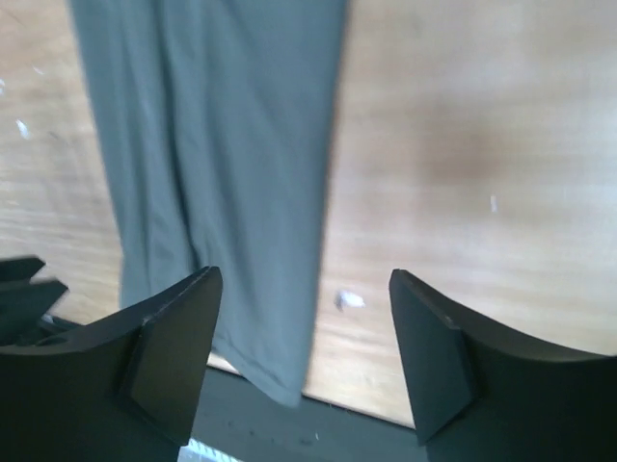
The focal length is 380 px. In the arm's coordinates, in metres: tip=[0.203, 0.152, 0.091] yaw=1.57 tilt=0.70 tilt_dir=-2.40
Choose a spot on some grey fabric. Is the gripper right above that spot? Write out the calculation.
Grey fabric: at (213, 90)
Going straight down, the gripper lands at: (375, 217)
Gap right in the picture ≈ -0.106 m
Gap up in the picture ≈ 0.066 m
Picture right, in the arm's axes = (cos(yaw), sin(yaw)) = (cos(1.57), sin(1.57)) = (0.001, 1.000)
Picture up, in the arm's axes = (-sin(yaw), cos(yaw)) = (-1.000, 0.001)
Move = gap right × picture right + gap up × picture up = -0.106 × (0.001, 1.000) + 0.066 × (-1.000, 0.001) = (-0.066, -0.106) m
Goal = tip + move = (0.203, 0.152) + (-0.066, -0.106) = (0.137, 0.046) m
Length of the move = √((-0.066)² + (-0.106)²) = 0.125 m
Lined up (within 0.02 m)? 0.125 ≥ 0.02, so no
